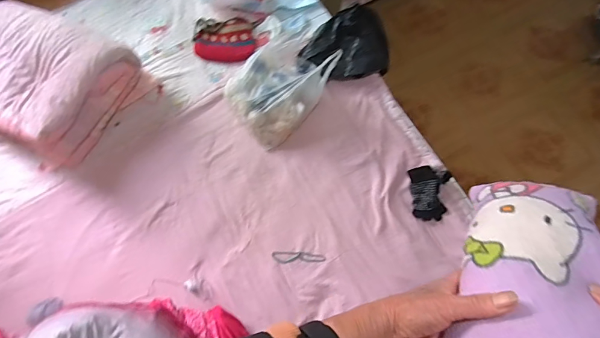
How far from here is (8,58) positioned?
3.527 feet

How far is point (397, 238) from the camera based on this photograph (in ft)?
3.784

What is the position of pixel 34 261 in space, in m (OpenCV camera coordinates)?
(-0.833, 0.291, 1.079)

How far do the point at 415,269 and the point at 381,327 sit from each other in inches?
33.18

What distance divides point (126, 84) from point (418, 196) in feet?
3.395

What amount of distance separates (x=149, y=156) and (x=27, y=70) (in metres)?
0.466

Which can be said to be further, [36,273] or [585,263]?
[36,273]

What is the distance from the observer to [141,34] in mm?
1332

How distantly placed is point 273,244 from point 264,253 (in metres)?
0.040

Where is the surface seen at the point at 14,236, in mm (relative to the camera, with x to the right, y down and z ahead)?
(-920, 218, 1099)

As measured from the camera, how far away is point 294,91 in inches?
45.28

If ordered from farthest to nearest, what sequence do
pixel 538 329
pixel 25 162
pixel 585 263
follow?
pixel 25 162
pixel 585 263
pixel 538 329

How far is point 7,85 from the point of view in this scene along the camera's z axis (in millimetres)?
1057

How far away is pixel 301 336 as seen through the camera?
0.311 metres

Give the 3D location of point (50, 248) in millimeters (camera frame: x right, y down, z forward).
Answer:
(-783, 250, 1086)

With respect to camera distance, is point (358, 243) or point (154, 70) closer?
point (358, 243)

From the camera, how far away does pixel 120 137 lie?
3.949 feet

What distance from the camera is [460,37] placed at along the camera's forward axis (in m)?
2.198

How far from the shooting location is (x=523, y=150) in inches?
80.83

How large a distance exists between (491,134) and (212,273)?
1.732 metres

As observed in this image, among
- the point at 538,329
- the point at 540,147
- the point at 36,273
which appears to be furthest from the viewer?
the point at 540,147

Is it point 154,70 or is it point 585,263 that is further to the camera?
point 154,70

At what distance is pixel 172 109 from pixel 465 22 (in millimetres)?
1811
